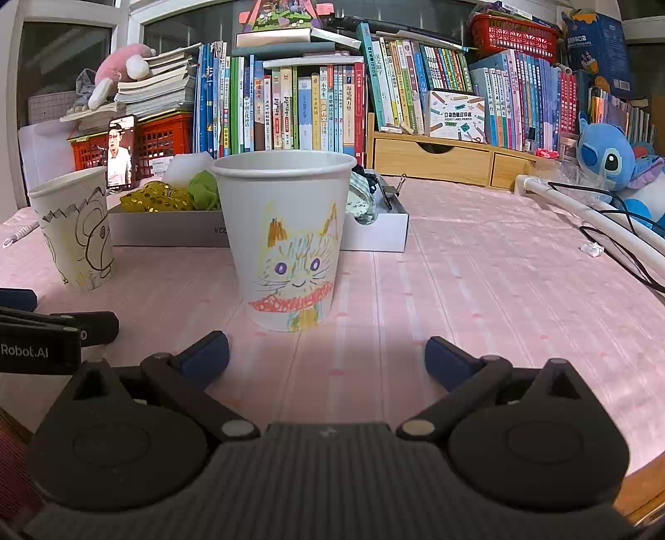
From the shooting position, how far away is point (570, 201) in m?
0.351

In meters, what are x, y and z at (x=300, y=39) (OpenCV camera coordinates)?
(-0.059, -0.463, 0.509)

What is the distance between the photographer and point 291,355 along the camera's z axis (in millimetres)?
153

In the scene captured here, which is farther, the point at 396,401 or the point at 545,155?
the point at 545,155

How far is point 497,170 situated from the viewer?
21.14 inches

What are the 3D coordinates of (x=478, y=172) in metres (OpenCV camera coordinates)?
(0.294, -0.185, 0.543)

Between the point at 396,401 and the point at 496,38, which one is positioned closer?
the point at 396,401

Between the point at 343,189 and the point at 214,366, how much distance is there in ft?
0.321

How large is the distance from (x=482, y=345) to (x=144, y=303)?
0.713ft

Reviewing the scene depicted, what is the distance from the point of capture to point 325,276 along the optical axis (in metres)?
0.162

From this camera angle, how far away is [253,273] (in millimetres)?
153

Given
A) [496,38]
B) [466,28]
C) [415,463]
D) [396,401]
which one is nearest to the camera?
[415,463]

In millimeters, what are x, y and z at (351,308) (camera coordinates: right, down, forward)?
(14, 26, 191)

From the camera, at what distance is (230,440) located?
0.174 feet

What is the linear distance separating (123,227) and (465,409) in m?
0.311

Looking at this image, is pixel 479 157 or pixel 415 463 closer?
pixel 415 463

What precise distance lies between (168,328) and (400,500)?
165 mm

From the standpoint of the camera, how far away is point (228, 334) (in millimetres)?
164

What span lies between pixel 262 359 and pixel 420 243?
193 mm

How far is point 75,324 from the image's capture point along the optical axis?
0.113 m

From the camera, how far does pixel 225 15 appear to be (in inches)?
26.37

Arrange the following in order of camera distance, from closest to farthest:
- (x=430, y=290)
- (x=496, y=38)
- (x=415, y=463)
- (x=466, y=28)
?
1. (x=415, y=463)
2. (x=430, y=290)
3. (x=496, y=38)
4. (x=466, y=28)

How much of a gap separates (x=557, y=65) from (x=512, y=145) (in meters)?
0.266
